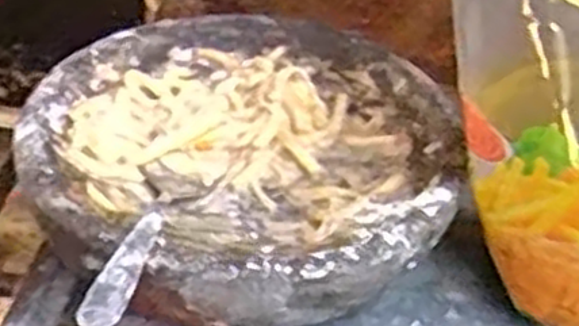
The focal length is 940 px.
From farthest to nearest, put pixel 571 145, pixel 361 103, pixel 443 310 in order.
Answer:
1. pixel 361 103
2. pixel 443 310
3. pixel 571 145

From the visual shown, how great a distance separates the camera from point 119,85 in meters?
0.484

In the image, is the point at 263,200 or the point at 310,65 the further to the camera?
the point at 310,65

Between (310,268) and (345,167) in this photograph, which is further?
(345,167)

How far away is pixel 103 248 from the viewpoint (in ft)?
1.257

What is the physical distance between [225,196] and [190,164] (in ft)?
0.079

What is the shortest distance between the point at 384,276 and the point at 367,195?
0.183ft

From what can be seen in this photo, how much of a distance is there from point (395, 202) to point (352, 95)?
95 mm

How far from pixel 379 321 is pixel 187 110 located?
0.145 m

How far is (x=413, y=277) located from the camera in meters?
0.449

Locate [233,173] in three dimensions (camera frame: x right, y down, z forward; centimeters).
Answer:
(-2.7, 0.5, 46.0)

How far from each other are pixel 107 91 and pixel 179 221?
0.090 metres

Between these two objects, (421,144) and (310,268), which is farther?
(421,144)

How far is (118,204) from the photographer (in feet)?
1.384

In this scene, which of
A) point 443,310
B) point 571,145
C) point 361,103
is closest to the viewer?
point 571,145

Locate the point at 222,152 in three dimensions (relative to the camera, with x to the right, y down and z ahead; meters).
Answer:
(-0.032, -0.005, 0.464)

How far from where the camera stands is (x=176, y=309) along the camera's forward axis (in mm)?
386

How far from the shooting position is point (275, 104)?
494mm

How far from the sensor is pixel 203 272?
37.2 cm

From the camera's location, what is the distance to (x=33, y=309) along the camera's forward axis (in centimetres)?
43.0

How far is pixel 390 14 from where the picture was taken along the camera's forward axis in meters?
0.655

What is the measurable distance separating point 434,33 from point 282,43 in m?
0.147

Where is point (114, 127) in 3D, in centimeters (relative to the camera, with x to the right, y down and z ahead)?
(-8.4, -1.7, 46.3)
